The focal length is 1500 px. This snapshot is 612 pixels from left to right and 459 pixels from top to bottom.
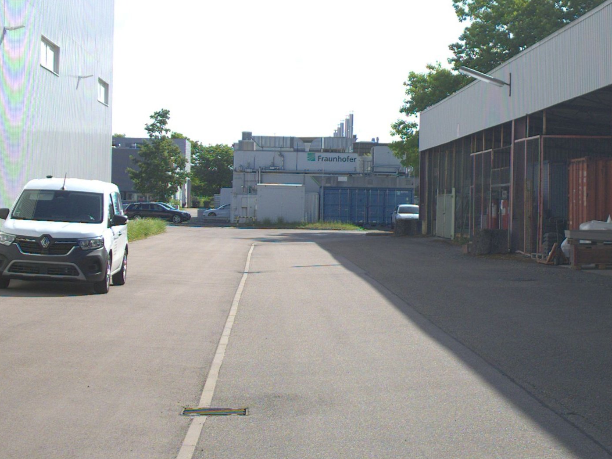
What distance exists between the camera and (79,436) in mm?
9816

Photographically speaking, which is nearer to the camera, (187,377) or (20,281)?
(187,377)

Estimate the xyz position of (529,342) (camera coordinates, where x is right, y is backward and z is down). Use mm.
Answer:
(2416, -16248, 1213)

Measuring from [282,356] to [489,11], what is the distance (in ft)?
217

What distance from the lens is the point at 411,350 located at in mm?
15529

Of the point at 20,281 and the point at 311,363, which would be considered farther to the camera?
the point at 20,281

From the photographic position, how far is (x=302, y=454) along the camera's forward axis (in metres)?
9.54

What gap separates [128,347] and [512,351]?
402 centimetres

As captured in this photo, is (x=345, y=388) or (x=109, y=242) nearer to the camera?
(x=345, y=388)

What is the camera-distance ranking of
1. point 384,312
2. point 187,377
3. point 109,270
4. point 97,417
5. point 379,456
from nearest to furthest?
1. point 379,456
2. point 97,417
3. point 187,377
4. point 384,312
5. point 109,270

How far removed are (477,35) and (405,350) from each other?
211ft

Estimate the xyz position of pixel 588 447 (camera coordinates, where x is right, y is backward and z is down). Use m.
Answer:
(1.75, -9.34, 1.34)

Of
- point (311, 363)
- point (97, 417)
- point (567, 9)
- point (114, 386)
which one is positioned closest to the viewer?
point (97, 417)

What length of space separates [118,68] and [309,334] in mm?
49411

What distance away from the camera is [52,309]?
20.2 m

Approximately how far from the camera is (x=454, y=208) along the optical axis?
63501 mm

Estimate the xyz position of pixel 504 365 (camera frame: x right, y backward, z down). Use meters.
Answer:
(1.85, -13.97, 1.26)

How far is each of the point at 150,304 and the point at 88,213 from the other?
4.12 metres

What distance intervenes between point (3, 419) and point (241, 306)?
1199 cm

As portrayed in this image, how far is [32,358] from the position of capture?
1431cm

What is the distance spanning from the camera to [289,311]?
21.4 metres

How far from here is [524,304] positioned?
22.2m

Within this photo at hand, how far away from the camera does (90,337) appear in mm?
16690
